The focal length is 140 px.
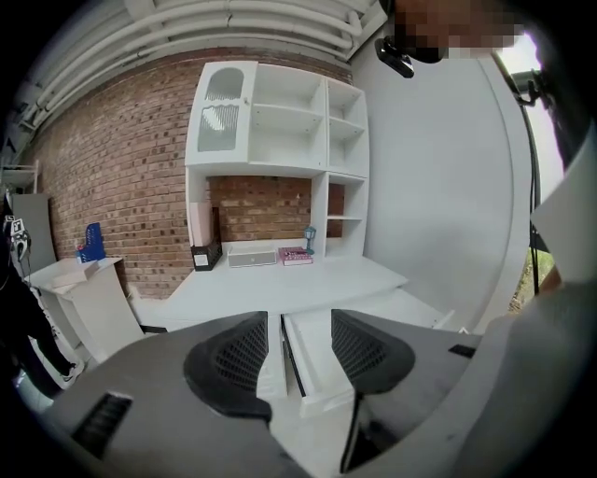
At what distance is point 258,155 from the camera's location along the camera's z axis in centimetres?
80.6

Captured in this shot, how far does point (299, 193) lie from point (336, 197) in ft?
0.933

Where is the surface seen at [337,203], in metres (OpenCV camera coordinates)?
(0.295, -0.275, 1.060)

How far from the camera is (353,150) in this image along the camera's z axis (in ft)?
2.861

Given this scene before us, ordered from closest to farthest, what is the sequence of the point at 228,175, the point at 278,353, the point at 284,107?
the point at 278,353, the point at 284,107, the point at 228,175

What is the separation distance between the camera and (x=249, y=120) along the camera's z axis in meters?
0.534

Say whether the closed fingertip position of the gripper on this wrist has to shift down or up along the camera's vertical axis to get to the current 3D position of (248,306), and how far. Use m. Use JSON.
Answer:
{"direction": "down", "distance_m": 0.167}

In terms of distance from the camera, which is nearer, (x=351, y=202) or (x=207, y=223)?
(x=207, y=223)

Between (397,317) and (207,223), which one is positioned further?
(207,223)

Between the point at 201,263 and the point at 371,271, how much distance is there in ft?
2.824

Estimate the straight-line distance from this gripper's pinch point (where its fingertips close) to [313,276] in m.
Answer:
0.529

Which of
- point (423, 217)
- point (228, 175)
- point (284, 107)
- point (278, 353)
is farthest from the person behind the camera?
point (228, 175)

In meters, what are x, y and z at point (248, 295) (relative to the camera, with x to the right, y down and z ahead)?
(-0.182, 0.206, 0.468)

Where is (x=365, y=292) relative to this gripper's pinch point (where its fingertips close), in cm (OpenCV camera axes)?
(24.5, 15.6, 38.2)

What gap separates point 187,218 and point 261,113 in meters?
0.678

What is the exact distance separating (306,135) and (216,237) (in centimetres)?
90.6

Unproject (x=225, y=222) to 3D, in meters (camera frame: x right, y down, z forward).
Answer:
(-0.515, -0.108, 0.908)

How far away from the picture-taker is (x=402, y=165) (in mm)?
716

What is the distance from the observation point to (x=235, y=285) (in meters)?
0.524

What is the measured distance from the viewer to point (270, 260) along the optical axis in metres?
0.730

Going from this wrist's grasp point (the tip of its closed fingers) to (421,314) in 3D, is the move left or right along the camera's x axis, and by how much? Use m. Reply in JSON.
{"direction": "right", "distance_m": 0.473}

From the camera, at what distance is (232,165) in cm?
61.5

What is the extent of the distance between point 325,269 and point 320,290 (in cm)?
19.4

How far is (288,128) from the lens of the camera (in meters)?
0.775

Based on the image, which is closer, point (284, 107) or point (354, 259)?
point (284, 107)

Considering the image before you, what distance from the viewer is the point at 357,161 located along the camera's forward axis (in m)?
0.848

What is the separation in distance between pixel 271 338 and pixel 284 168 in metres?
0.770
